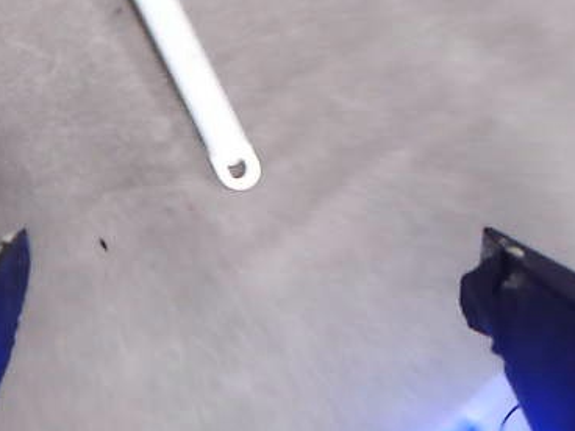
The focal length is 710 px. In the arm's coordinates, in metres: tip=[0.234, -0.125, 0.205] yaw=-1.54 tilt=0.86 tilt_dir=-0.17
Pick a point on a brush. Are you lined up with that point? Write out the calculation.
Brush: at (158, 10)
Where the gripper would land if lowered vertically: (147, 399)
Error right in the picture ≈ -0.010 m
Error up in the picture ≈ 0.178 m
Picture right, in the arm's axes = (cos(yaw), sin(yaw)) = (cos(-1.54), sin(-1.54)) = (0.031, -1.000)
Picture up, in the arm's axes = (-sin(yaw), cos(yaw)) = (1.000, 0.031)
Move = error right * picture right + error up * picture up = -0.010 * (0.031, -1.000) + 0.178 * (1.000, 0.031) = (0.178, 0.016) m
Goal = tip + move = (0.234, -0.125) + (0.178, 0.016) = (0.412, -0.109) m
Distance to move = sqrt(0.178^2 + 0.016^2) = 0.179 m
Lined up (within 0.02 m)? 0.179 >= 0.02, so no
